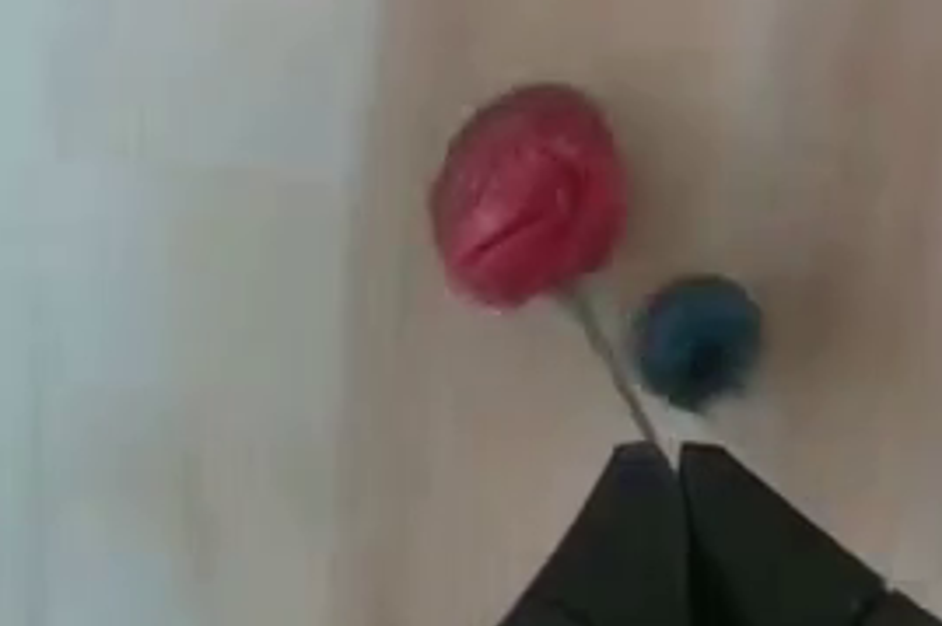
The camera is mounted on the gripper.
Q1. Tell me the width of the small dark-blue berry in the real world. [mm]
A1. 14 millimetres.

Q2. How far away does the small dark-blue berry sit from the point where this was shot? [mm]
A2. 125 millimetres.

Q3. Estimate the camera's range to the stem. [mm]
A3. 133 millimetres.

